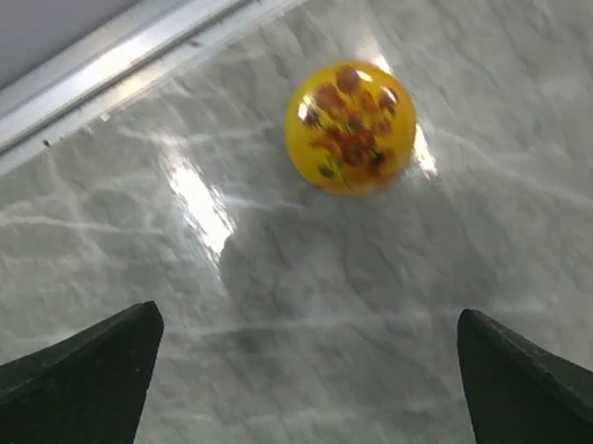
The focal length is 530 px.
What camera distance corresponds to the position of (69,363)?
0.330 feet

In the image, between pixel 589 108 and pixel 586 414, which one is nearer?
pixel 586 414

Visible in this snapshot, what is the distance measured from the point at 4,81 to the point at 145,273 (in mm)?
84

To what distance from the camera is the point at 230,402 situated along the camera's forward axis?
20.0 cm

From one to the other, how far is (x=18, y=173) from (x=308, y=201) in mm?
106

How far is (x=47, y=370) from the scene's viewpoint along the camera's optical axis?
0.096 m

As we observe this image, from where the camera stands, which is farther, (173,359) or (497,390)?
(173,359)

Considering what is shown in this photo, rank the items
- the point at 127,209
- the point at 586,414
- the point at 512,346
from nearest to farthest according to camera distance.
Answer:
1. the point at 586,414
2. the point at 512,346
3. the point at 127,209

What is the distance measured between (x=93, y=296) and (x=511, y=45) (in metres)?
0.171

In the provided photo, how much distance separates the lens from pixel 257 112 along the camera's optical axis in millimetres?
184

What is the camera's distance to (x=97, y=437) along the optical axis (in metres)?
0.111

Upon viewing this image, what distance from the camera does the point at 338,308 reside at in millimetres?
190

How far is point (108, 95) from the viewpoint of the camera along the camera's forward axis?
0.624 ft

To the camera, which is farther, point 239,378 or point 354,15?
point 239,378

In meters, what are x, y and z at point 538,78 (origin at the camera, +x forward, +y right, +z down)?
(0.172, 0.080, -0.047)

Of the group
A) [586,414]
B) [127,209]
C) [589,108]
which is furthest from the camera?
[127,209]

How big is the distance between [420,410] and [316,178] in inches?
3.75

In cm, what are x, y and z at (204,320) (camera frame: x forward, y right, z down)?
(19.7, -3.4, 3.7)

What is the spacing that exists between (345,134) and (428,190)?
3.5 centimetres

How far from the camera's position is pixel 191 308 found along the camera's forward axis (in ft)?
0.645

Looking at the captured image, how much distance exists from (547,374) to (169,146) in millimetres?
143

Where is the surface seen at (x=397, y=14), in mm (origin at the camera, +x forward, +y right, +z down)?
(174, 33, -67)

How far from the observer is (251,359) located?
197 mm
